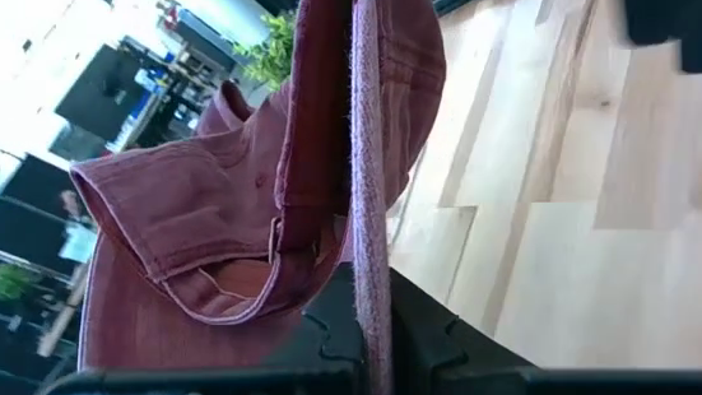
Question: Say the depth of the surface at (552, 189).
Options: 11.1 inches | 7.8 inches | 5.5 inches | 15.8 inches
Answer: 11.1 inches

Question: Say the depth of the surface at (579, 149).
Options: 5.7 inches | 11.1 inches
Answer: 11.1 inches

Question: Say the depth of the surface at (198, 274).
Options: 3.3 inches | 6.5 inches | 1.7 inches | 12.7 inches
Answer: 6.5 inches

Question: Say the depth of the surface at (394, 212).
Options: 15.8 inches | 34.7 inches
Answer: 15.8 inches

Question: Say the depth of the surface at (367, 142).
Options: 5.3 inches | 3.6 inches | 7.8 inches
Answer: 3.6 inches

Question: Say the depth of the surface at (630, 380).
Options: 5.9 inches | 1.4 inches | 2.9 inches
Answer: 1.4 inches

